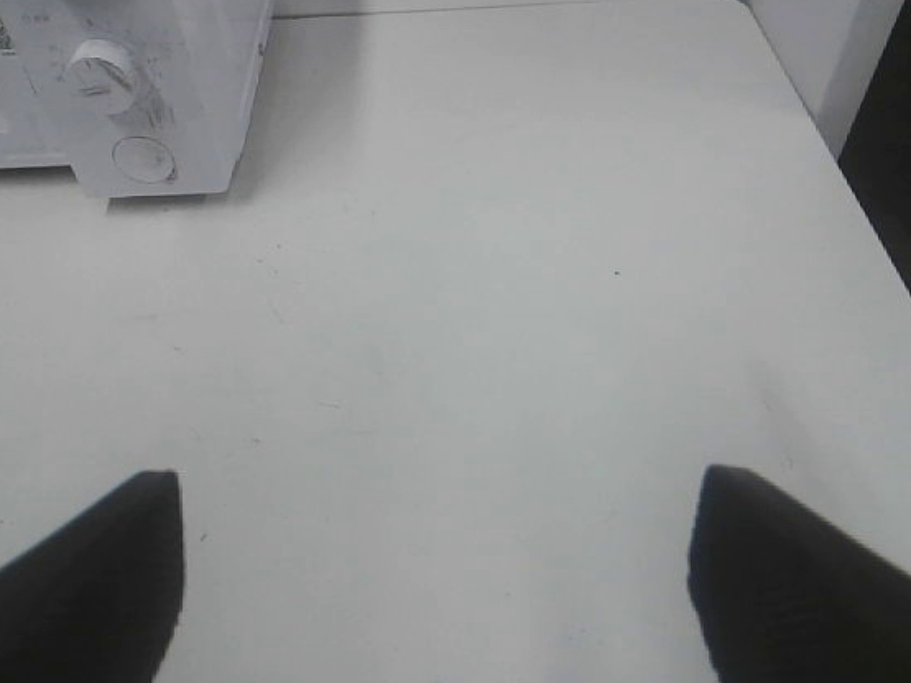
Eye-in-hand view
Under 790 mm from my fingertips to the round button at (143, 160)?
yes
Under 200 mm from my fingertips to the microwave at (110, 65)?
no
